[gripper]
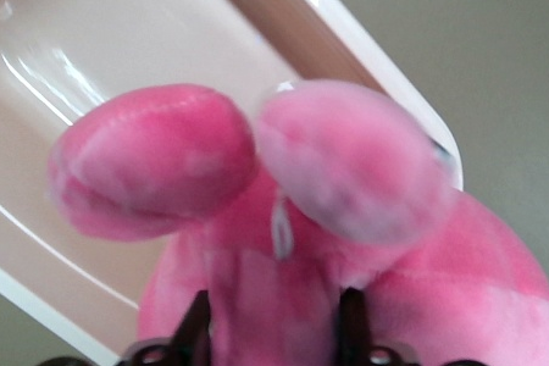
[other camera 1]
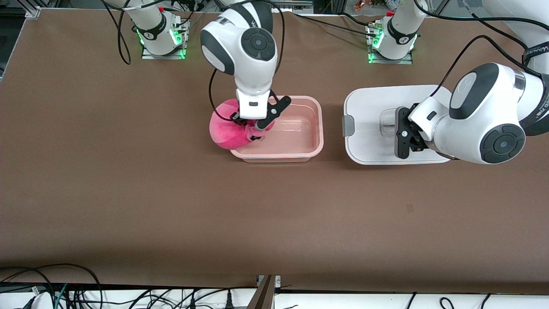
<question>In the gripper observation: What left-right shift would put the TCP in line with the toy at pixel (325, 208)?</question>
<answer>1.4 cm right.</answer>
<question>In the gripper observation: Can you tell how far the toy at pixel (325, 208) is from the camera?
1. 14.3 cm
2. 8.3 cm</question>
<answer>1</answer>
